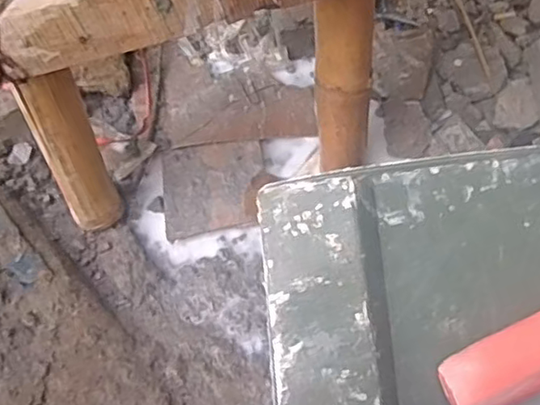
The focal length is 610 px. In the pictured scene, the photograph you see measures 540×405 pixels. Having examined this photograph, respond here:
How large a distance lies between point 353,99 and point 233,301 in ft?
0.85

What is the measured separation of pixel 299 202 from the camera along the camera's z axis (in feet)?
1.83

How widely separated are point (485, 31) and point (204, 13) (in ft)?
1.49

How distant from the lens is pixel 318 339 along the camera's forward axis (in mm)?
542

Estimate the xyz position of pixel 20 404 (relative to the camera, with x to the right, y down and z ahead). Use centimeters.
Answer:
(-23.3, 19.0, 59.8)

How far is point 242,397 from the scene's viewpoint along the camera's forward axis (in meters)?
0.63

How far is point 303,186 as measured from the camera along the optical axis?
0.56 meters

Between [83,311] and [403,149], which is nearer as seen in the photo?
[83,311]

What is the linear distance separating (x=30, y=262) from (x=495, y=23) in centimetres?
63.0

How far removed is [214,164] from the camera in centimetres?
74.8

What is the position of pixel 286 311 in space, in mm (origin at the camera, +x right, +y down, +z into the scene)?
(15, 97, 548)

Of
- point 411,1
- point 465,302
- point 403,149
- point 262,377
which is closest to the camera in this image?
point 465,302

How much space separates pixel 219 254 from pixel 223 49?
0.28 m

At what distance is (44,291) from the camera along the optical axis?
2.170ft

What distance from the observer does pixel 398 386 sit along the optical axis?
55.5 cm

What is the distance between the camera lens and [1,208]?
0.70 meters

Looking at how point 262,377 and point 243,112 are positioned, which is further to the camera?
point 243,112

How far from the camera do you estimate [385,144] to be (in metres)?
0.75

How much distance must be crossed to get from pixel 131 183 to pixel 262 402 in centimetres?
30.6

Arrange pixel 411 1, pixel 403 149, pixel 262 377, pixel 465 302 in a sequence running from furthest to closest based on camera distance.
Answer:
pixel 411 1
pixel 403 149
pixel 262 377
pixel 465 302

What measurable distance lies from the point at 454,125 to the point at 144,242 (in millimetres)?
395

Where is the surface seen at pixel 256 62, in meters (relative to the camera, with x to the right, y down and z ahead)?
(-0.017, -0.184, 0.809)

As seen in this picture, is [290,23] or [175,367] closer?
[175,367]
